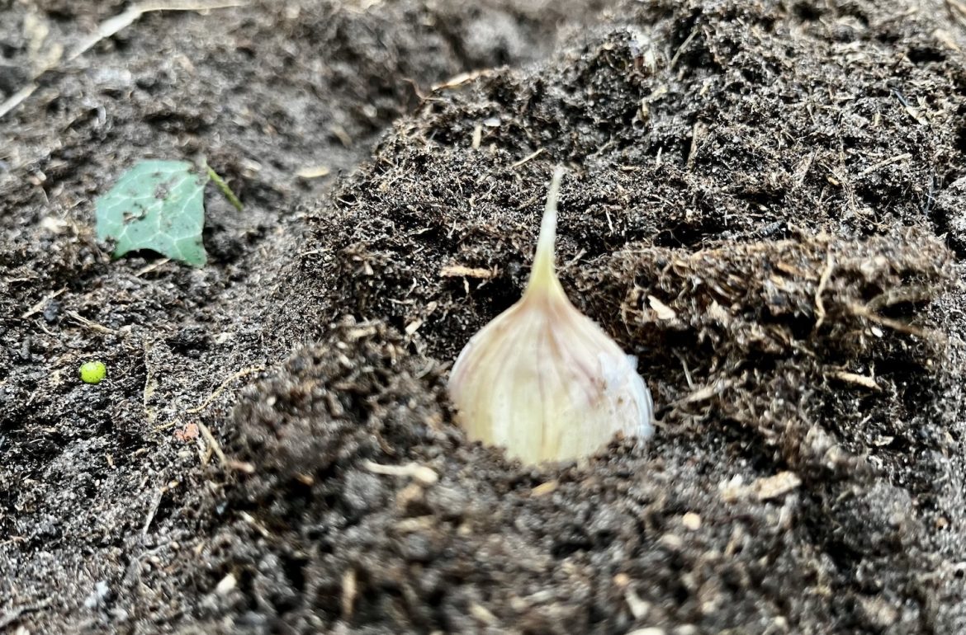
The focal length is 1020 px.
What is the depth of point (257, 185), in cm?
23.3
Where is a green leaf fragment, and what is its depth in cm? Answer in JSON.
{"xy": [157, 211], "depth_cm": 21.7}
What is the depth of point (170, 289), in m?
0.206
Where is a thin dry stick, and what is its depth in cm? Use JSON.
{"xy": [224, 387], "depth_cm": 18.0}
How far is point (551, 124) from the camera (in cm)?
20.4
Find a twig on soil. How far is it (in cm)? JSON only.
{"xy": [148, 385], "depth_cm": 18.6}
